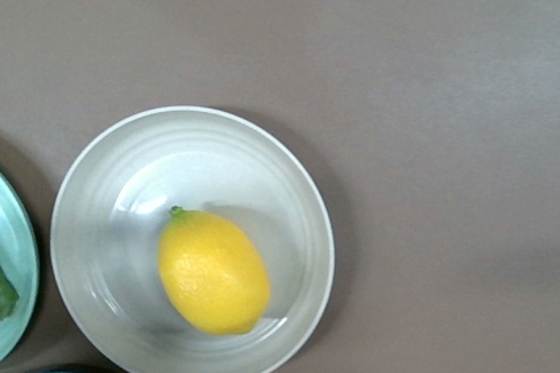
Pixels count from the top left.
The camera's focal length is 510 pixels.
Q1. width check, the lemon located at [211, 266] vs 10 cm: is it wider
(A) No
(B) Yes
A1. A

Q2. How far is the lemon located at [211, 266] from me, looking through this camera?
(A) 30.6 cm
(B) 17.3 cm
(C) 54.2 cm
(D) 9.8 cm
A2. A

